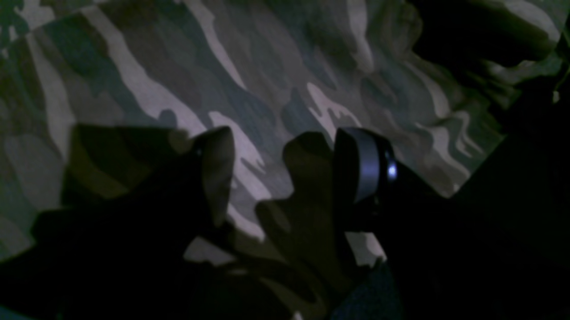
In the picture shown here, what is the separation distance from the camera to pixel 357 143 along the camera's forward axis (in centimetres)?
7.9
